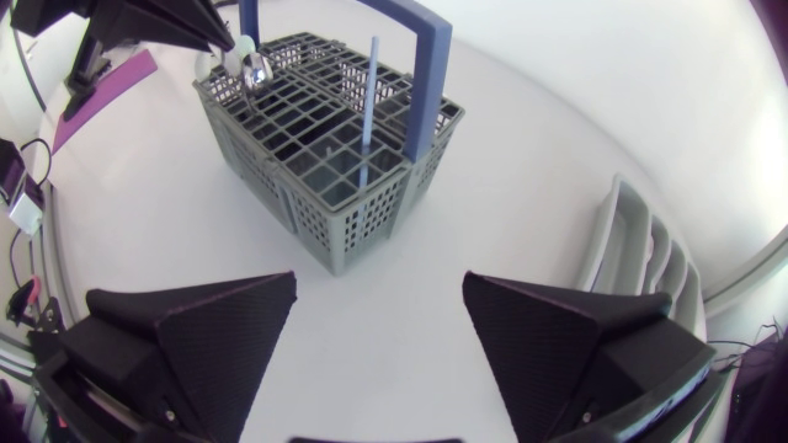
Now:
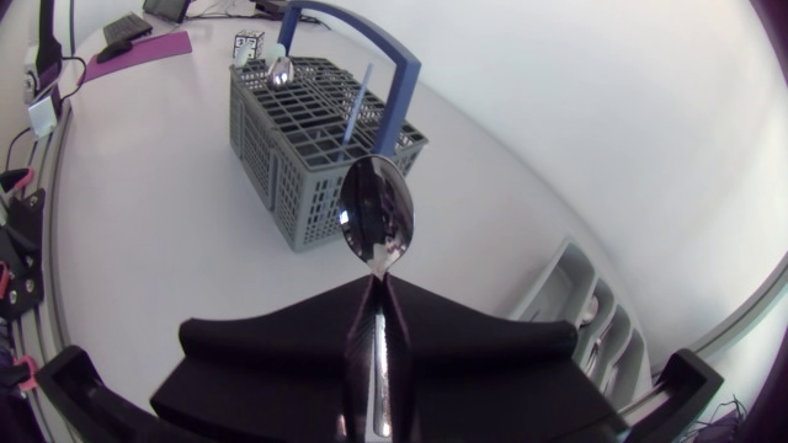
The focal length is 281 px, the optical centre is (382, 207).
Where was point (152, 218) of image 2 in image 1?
[170, 282]
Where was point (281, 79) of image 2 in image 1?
[258, 79]
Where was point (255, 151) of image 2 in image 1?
[256, 176]
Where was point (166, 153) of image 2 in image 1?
[161, 197]
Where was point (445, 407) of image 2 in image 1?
on the gripper
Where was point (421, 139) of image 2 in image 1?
[457, 111]
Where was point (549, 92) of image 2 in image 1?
[562, 13]
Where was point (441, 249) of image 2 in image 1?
[493, 222]
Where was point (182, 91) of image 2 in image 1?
[159, 116]
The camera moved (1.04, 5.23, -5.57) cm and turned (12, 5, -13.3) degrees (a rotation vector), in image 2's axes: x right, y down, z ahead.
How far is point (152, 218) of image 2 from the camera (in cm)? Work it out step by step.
Match in image 1: (170, 282)
Lens distortion: too large to triangulate
Depth by eye ≈ 23.9 cm
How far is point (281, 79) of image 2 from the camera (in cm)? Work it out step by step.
Match in image 1: (258, 79)
Lens distortion: too large to triangulate
Depth by eye ≈ 26.0 cm
